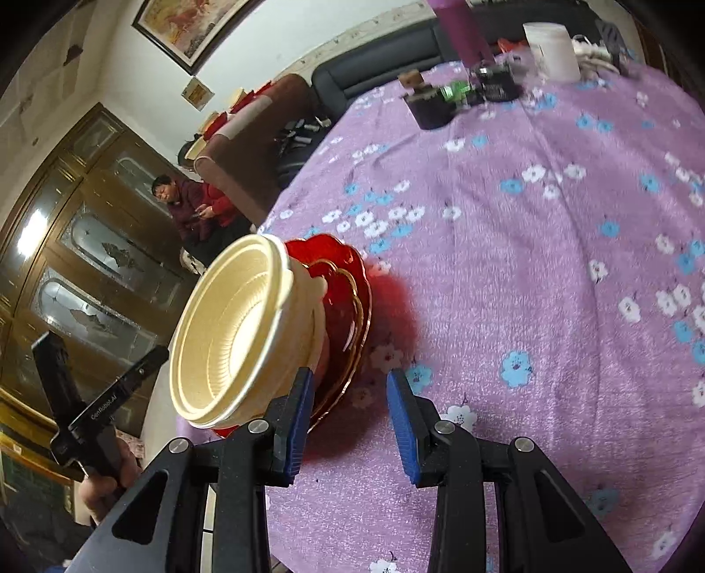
> In this picture, how far from the camera is the bowls at (x=229, y=326)? A rough figure will do. Use a full sentence. If something is missing from the image, reply "can't see it".
The image puts the bowls at (x=229, y=326) at a depth of 240 millimetres.
> Would the spot at (x=332, y=414) be farther from the viewpoint than the spot at (x=380, y=83)? Write 1 for yes and 0 for no.
0
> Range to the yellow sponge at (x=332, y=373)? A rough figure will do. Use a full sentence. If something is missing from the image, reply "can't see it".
can't see it
